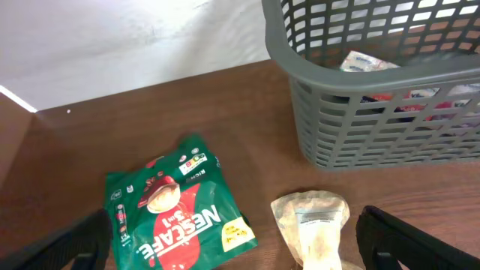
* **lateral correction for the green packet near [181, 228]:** Left.
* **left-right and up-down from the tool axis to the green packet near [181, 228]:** Left 9cm and down 22cm.
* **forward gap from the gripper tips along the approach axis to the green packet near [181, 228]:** 20cm.
